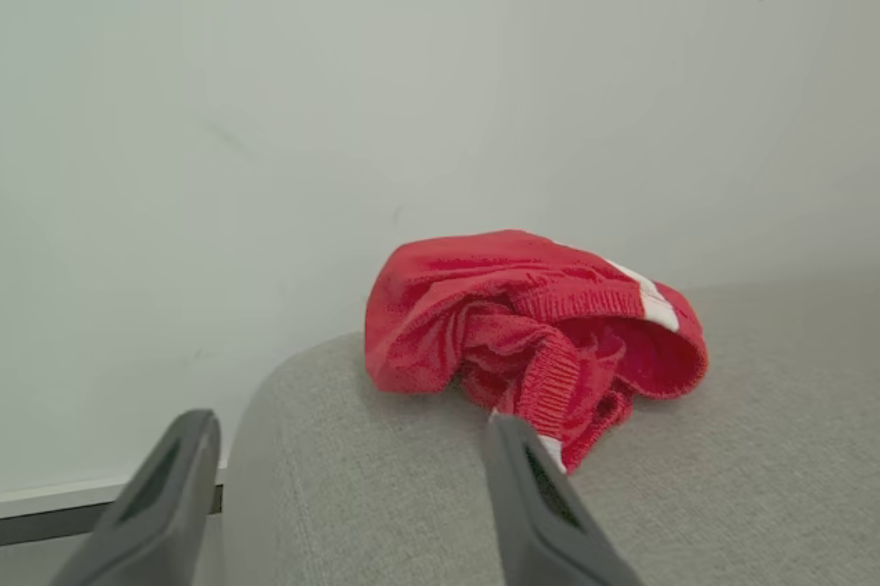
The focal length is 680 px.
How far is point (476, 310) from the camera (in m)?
0.316
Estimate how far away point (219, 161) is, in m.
0.616
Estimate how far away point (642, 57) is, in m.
0.651
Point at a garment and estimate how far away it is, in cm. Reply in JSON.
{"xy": [509, 313], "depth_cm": 31.1}
